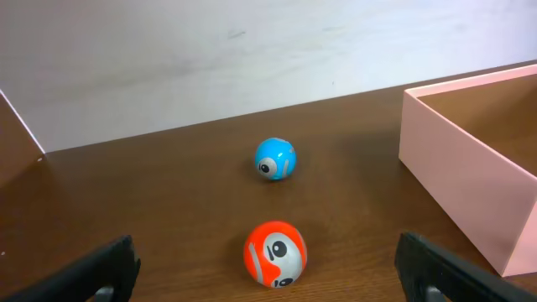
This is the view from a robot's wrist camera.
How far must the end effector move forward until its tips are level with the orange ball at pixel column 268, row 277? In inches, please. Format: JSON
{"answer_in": 3.5}

